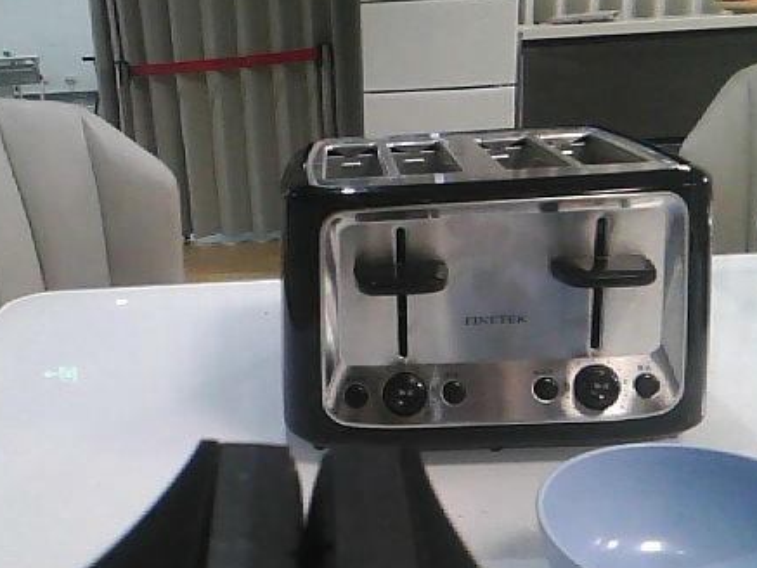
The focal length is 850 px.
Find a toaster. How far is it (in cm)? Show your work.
Location: (499, 291)
Opposite edges: (283, 288), (709, 288)
Span in the image = 709 − 283 = 426 px
Physical span ≈ 25.0 cm
Depth = focal length × physical span / span in the image = 850 × 25.0 / 426 = 49.9 cm
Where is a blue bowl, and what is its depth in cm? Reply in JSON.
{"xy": [702, 549], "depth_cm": 41.3}
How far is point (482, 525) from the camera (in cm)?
46.8
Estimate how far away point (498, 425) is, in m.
0.520
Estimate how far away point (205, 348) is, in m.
0.753
